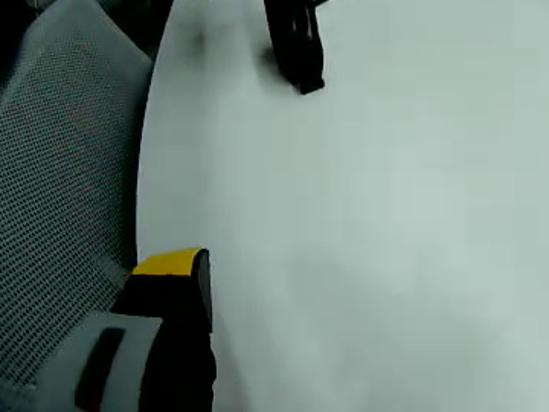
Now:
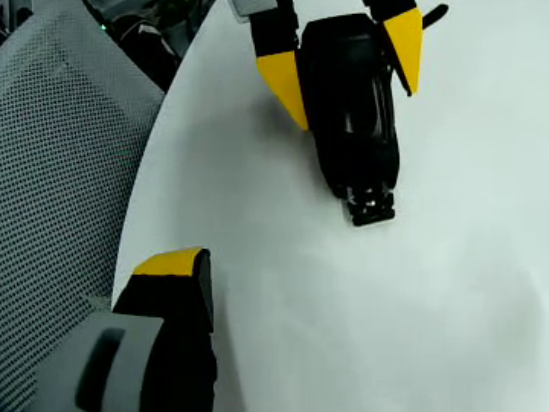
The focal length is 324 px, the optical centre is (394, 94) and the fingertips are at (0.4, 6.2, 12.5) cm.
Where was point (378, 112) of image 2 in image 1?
[311, 26]
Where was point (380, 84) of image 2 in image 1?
[310, 10]
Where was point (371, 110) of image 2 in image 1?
[307, 25]
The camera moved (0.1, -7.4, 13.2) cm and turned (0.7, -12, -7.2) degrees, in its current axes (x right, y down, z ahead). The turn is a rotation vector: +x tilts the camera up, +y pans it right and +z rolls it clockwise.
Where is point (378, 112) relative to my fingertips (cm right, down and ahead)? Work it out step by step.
Match in image 1: (311, 26)
Lens distortion: too large to triangulate
Depth ≈ 16.1 cm
Right of the camera = (x - centre x) * depth / focal length = (378 - 394) * 16.1 / 324 = -0.8 cm
Down from the camera = (y - centre y) * depth / focal length = (112 - 94) * 16.1 / 324 = 0.9 cm
From the fingertips = (right, down, depth) - fingertips = (-0.8, 0.9, 16.1) - (0.4, 6.2, 12.5) = (-1.2, -5.3, 3.6) cm
Between the fingers? no
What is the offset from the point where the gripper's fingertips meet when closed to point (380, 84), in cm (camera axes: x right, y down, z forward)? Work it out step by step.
Match in image 1: (310, 10)
Lens distortion: too large to triangulate
Depth ≈ 15.9 cm
Right of the camera = (x - centre x) * depth / focal length = (380 - 394) * 15.9 / 324 = -0.7 cm
Down from the camera = (y - centre y) * depth / focal length = (84 - 94) * 15.9 / 324 = -0.5 cm
From the fingertips = (right, down, depth) - fingertips = (-0.7, -0.5, 15.9) - (0.4, 6.2, 12.5) = (-1.1, -6.7, 3.4) cm
Between the fingers? no
